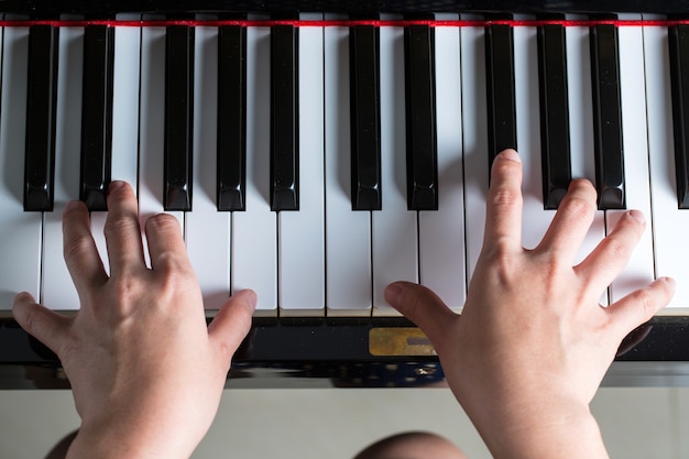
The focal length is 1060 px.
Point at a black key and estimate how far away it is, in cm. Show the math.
Location: (40, 118)
Edges: (37, 210), (44, 25)
Size in the image = √((44 − 37)² + (210 − 25)²) = 185 px
Physical size ≈ 9.2 cm
Depth = focal length × physical size / size in the image = 1060 × 9.2 / 185 = 52.7 cm
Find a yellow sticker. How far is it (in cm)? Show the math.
Location: (398, 342)
Edges: (369, 340), (432, 345)
Size in the image = √((432 − 369)² + (345 − 340)²) = 63 px
Physical size ≈ 3.1 cm
Depth = focal length × physical size / size in the image = 1060 × 3.1 / 63 = 52.2 cm
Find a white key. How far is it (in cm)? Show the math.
Location: (312, 192)
Edges: (301, 313), (314, 18)
Size in the image = √((314 − 301)² + (313 − 18)²) = 295 px
Physical size ≈ 14.8 cm
Depth = focal length × physical size / size in the image = 1060 × 14.8 / 295 = 53.2 cm
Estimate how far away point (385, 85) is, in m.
0.537
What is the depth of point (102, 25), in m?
0.533
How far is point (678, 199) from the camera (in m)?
0.534
